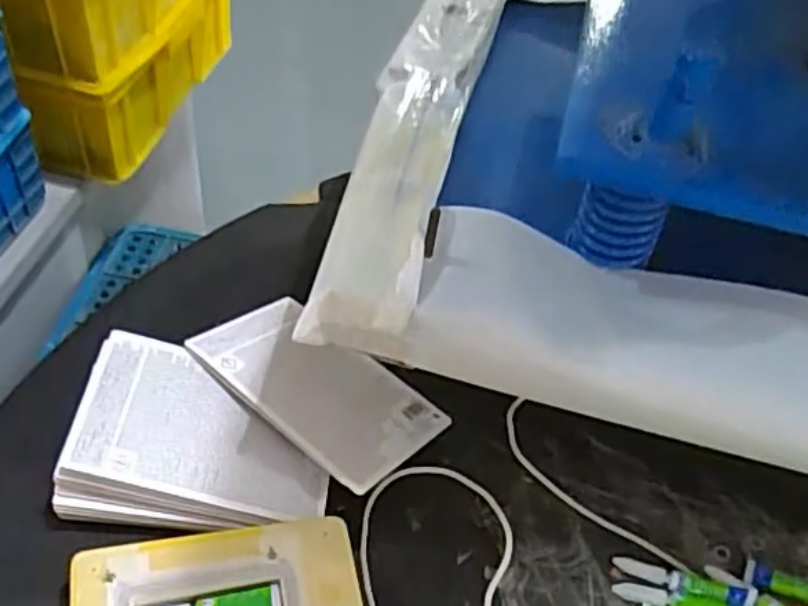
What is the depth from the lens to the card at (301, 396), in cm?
56.7
